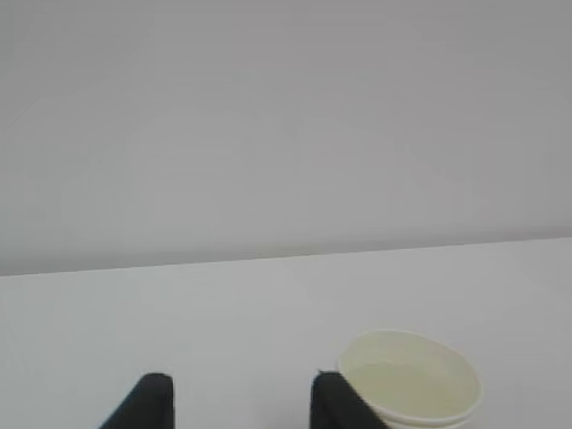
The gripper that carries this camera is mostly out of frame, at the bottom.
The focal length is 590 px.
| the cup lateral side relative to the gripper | right |
